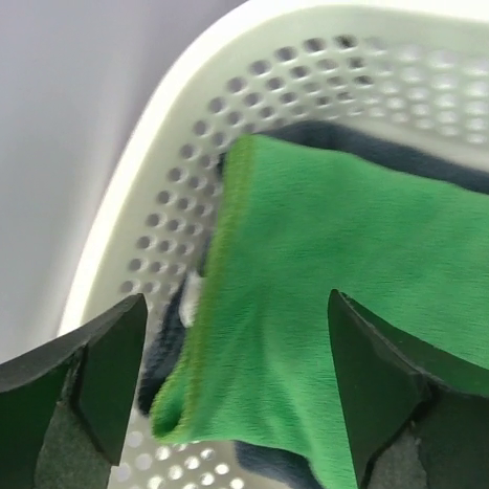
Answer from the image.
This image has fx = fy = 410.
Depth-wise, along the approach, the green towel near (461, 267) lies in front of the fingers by 0.020 m.
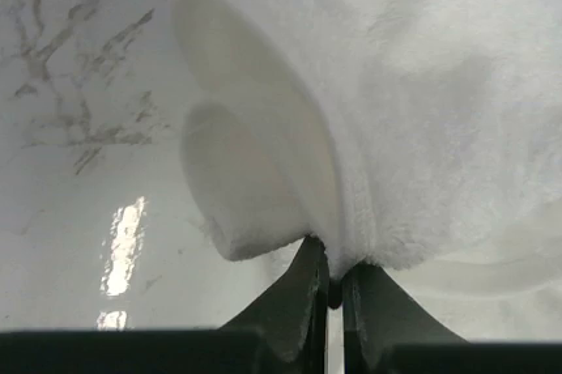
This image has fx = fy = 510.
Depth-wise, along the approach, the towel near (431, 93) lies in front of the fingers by 0.074 m.
